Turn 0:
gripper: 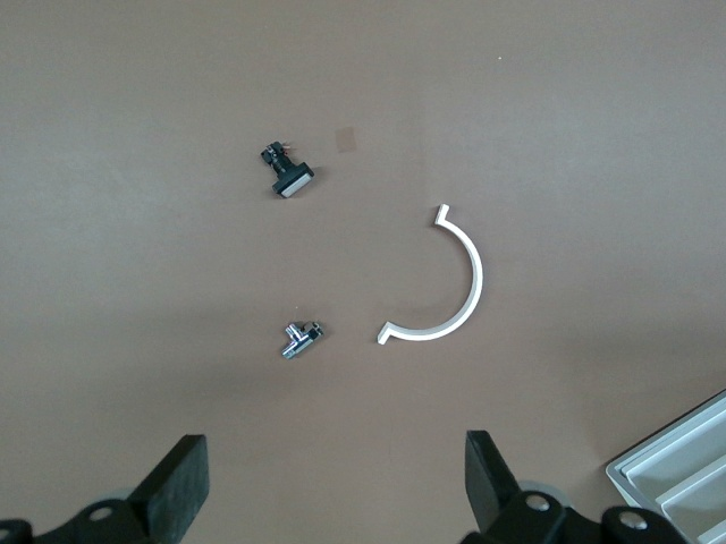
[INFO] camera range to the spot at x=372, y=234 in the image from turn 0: 0.565 meters
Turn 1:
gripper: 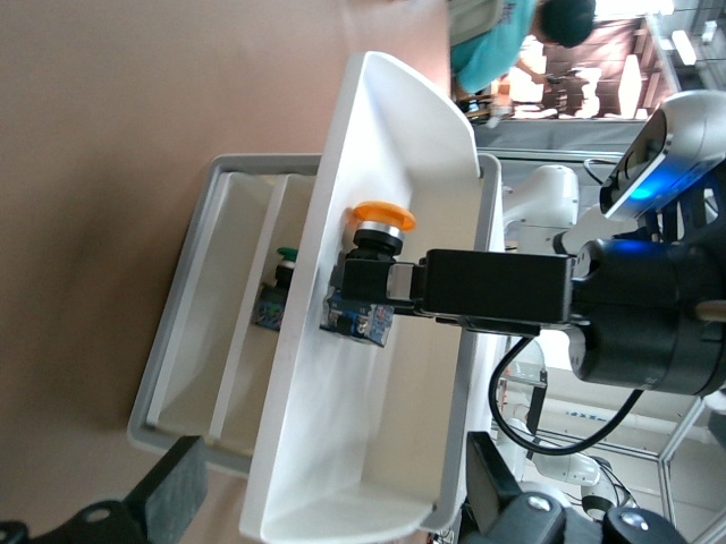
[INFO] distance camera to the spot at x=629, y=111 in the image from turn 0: 0.544 meters
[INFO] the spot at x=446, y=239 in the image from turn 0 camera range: 0.566 meters
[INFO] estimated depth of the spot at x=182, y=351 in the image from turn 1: 0.408 meters
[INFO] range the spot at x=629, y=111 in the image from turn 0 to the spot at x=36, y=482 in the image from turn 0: 0.934 meters
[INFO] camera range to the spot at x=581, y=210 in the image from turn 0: 0.560 meters
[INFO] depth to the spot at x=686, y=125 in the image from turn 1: 0.236 meters
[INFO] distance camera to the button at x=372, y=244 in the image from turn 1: 0.256 meters
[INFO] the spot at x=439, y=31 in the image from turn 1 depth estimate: 1.237 meters
